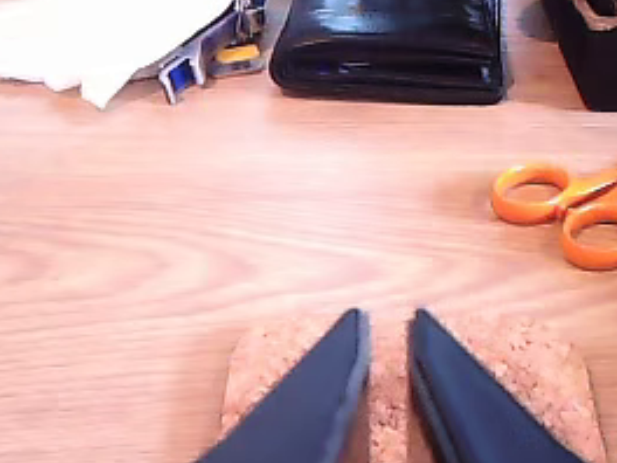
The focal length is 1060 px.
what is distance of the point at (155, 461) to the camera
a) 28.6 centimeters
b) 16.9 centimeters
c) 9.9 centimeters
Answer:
a) 28.6 centimeters
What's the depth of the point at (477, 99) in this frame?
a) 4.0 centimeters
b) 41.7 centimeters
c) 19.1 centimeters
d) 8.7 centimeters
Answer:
b) 41.7 centimeters
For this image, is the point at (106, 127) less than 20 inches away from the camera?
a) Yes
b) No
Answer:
a) Yes
